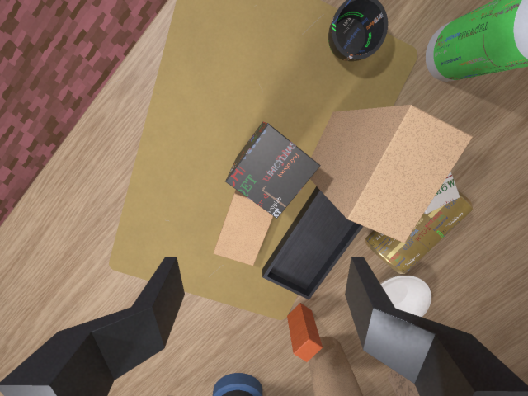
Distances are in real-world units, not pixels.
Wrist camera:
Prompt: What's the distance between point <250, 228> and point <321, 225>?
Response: 0.103 m

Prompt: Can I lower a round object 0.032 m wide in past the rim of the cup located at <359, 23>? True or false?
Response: true

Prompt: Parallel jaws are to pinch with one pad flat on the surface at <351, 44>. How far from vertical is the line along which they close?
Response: 0 degrees

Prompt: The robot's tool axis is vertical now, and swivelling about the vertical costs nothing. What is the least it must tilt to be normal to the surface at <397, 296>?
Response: 0 degrees

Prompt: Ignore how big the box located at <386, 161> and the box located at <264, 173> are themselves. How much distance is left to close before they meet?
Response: 0.026 m

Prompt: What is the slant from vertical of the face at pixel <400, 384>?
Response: 0 degrees

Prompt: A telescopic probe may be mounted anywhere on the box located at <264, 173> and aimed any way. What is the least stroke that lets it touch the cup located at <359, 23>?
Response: 0.105 m

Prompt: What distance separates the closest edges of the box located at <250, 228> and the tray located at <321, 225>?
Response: 0.021 m

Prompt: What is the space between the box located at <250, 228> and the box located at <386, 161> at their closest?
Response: 0.057 m

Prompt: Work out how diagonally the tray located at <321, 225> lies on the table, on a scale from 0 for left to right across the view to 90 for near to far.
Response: 60 degrees

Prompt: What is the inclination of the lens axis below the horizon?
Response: 73 degrees

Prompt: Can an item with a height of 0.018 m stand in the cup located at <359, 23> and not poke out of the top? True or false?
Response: true

